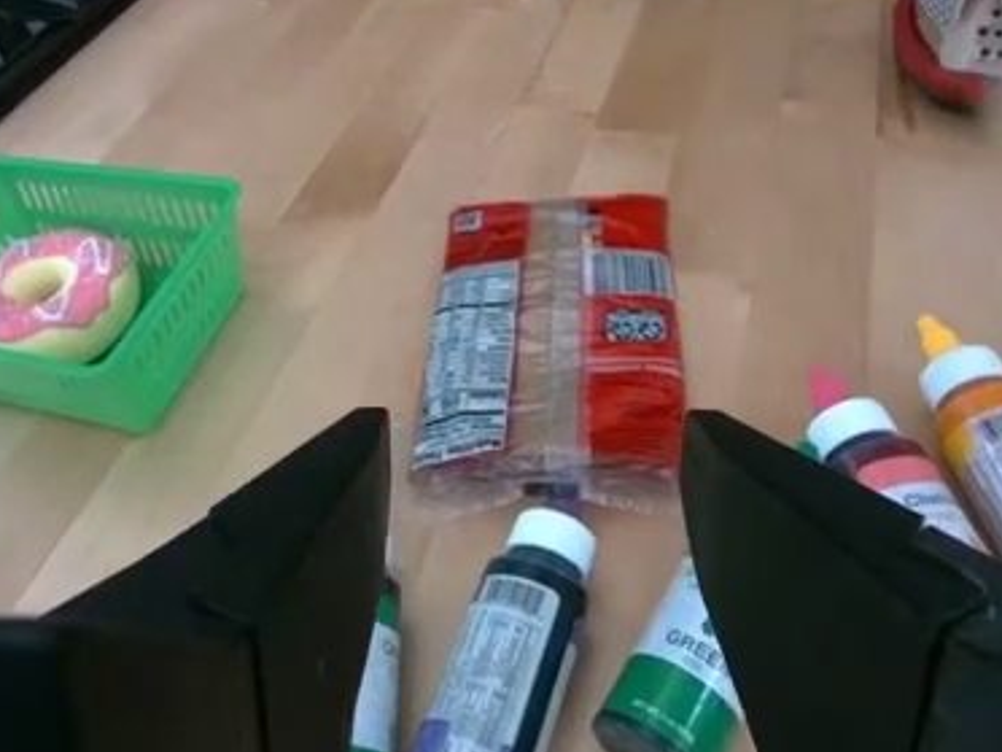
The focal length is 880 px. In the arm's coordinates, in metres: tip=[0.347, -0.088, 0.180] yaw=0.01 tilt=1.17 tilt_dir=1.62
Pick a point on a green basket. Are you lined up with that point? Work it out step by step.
Green basket: at (17, 198)
Where the gripper would land if lowered vertically: below the picture
Gap right in the picture ≈ -0.244 m
Gap up in the picture ≈ 0.286 m
Picture right, in the arm's axes = (cos(yaw), sin(yaw)) = (cos(0.01), sin(0.01)) = (1.000, 0.010)
Picture up, in the arm's axes = (-sin(yaw), cos(yaw)) = (-0.010, 1.000)
Move = gap right * picture right + gap up * picture up = -0.244 * (1.000, 0.010) + 0.286 * (-0.010, 1.000) = (-0.247, 0.284) m
Target = tip + move = (0.347, -0.088) + (-0.247, 0.284) = (0.100, 0.196) m
Distance to move = sqrt((-0.247)^2 + 0.284^2) = 0.376 m
Lined up (within 0.02 m)? 0.376 >= 0.02, so no
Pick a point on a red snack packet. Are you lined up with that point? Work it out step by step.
Red snack packet: at (556, 359)
Where the gripper would land if lowered vertically: below the picture
Gap right in the picture ≈ 0.015 m
Gap up in the picture ≈ 0.169 m
Picture right, in the arm's axes = (cos(yaw), sin(yaw)) = (cos(0.01), sin(0.01)) = (1.000, 0.010)
Picture up, in the arm's axes = (-sin(yaw), cos(yaw)) = (-0.010, 1.000)
Move = gap right * picture right + gap up * picture up = 0.015 * (1.000, 0.010) + 0.169 * (-0.010, 1.000) = (0.013, 0.169) m
Target = tip + move = (0.347, -0.088) + (0.013, 0.169) = (0.360, 0.081) m
Distance to move = sqrt(0.013^2 + 0.169^2) = 0.169 m
Lined up (within 0.02 m)? 0.169 >= 0.02, so no
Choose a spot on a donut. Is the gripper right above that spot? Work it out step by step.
Donut: at (47, 303)
Where the gripper would land if lowered vertically: below the picture
Gap right in the picture ≈ -0.206 m
Gap up in the picture ≈ 0.214 m
Picture right, in the arm's axes = (cos(yaw), sin(yaw)) = (cos(0.01), sin(0.01)) = (1.000, 0.010)
Picture up, in the arm's axes = (-sin(yaw), cos(yaw)) = (-0.010, 1.000)
Move = gap right * picture right + gap up * picture up = -0.206 * (1.000, 0.010) + 0.214 * (-0.010, 1.000) = (-0.208, 0.212) m
Target = tip + move = (0.347, -0.088) + (-0.208, 0.212) = (0.139, 0.124) m
Distance to move = sqrt((-0.208)^2 + 0.212^2) = 0.297 m
Lined up (within 0.02 m)? 0.297 >= 0.02, so no
